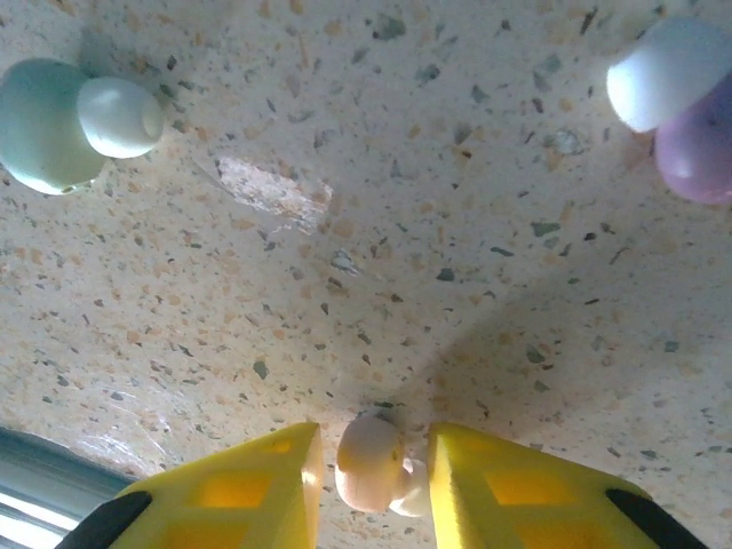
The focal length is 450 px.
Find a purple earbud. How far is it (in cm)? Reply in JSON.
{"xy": [700, 154], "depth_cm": 5.2}
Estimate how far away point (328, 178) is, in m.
0.07
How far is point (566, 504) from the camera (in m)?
0.06
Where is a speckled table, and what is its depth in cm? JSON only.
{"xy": [378, 206], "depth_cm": 7.5}
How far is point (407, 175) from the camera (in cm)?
7.1
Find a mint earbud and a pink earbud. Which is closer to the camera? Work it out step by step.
Mint earbud: pixel (52, 125), depth ~ 6.9 cm
Pink earbud: pixel (368, 463), depth ~ 9.0 cm
Comparison: 6.9 < 9.0
Answer: mint earbud
